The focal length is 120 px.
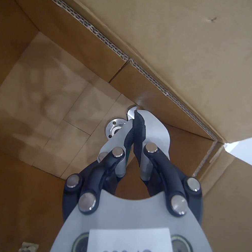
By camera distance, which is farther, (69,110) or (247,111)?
(69,110)

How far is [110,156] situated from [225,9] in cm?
11.7

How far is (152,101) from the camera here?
0.537ft

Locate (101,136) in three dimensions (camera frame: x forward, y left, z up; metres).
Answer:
(0.270, 0.055, -0.023)

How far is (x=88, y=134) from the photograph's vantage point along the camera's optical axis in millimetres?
265

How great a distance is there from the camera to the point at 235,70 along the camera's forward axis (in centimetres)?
7.9

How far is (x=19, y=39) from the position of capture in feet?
0.606

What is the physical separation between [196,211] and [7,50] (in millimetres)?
297

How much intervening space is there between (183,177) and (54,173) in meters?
0.277

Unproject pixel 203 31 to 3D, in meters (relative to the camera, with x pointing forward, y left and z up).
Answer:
(0.070, -0.051, 0.063)

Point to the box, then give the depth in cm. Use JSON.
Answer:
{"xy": [180, 40], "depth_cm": 7.8}

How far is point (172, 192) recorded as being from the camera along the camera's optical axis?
0.060 meters

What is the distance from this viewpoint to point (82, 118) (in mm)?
255

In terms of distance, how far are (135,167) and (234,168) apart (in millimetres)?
187

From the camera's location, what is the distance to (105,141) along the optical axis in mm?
274

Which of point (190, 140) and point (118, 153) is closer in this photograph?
point (118, 153)

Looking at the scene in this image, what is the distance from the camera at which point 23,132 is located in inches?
9.35
